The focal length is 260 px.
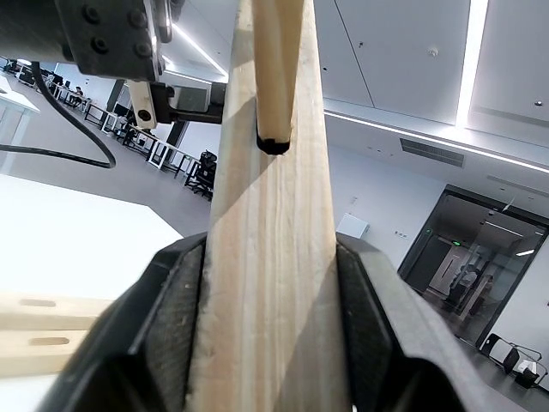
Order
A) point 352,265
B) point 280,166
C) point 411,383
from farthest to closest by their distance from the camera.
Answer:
point 280,166
point 352,265
point 411,383

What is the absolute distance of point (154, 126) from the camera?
171 mm

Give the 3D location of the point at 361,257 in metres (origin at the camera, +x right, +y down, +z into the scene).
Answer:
(0.025, 0.010, 0.073)

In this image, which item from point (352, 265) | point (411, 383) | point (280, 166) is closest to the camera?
point (411, 383)

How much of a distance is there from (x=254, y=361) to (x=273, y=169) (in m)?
0.062

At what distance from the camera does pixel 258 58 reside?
3.00 inches

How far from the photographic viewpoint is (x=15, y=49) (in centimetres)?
12.8

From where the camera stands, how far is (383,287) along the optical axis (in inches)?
2.47

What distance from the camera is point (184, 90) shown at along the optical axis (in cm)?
17.8

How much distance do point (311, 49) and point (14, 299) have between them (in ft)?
1.068

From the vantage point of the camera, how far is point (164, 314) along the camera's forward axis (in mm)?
61

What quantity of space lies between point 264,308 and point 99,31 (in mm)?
121

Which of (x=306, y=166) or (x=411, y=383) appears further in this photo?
(x=306, y=166)

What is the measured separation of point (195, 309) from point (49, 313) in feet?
0.878

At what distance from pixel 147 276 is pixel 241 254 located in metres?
0.028

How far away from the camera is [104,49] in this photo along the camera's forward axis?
0.105m

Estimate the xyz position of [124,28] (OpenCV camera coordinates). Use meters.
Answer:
(-0.058, -0.075, 0.101)

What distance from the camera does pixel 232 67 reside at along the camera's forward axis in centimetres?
11.0

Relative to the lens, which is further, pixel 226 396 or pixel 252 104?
pixel 252 104

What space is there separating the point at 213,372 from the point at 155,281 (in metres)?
0.029

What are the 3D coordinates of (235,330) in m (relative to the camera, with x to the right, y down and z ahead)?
(-0.011, 0.031, 0.074)

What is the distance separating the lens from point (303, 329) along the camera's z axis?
0.074m

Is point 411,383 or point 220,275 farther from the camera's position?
point 220,275
